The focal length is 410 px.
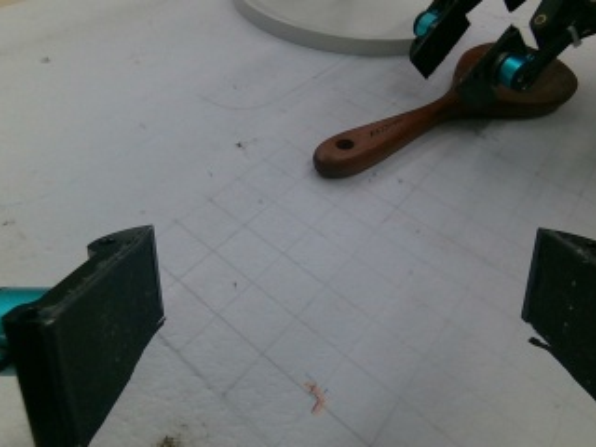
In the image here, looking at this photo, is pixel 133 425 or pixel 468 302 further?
pixel 468 302

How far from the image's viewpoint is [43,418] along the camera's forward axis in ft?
0.201

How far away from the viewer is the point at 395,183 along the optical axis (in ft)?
0.700

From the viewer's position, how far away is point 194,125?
0.232 metres

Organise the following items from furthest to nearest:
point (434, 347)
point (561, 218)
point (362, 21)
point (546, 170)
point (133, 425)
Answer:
point (362, 21) → point (546, 170) → point (561, 218) → point (434, 347) → point (133, 425)

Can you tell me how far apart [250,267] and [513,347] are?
0.362 feet

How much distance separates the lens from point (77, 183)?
198 mm

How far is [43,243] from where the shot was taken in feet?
0.570

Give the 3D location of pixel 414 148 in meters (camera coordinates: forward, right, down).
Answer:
(0.234, 0.068, -0.044)

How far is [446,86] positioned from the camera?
27.9 centimetres

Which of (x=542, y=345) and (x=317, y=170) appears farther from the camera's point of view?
(x=317, y=170)

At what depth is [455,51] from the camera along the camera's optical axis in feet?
1.035

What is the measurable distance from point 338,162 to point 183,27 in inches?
7.60

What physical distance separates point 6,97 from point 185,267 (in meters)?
0.168

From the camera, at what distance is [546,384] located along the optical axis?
14.9cm

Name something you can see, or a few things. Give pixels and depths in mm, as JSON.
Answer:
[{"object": "dark brown wooden spoon", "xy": [392, 136], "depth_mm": 219}]

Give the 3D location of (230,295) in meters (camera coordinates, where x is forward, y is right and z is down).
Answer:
(0.164, -0.027, 0.029)

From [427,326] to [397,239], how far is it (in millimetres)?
44
